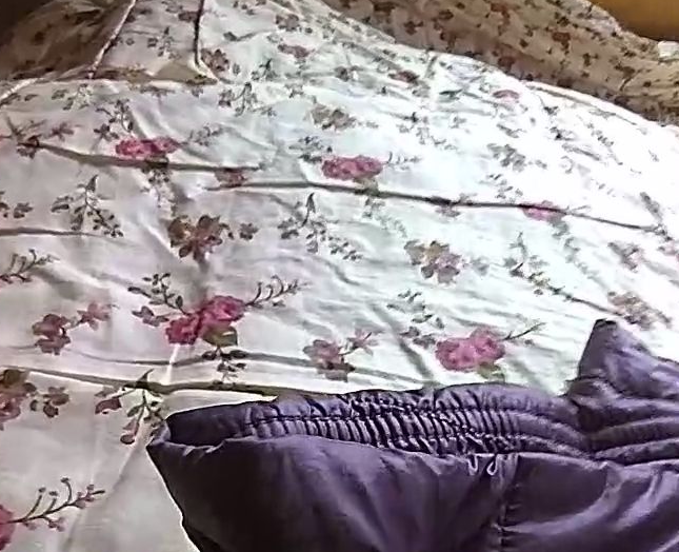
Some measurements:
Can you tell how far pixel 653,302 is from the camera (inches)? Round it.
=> The camera is separated from pixel 653,302 by 12 inches.
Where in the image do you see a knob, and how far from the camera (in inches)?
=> This image doesn't seem to have a knob in it.
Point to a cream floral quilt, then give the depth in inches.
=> 38,290, 9 inches
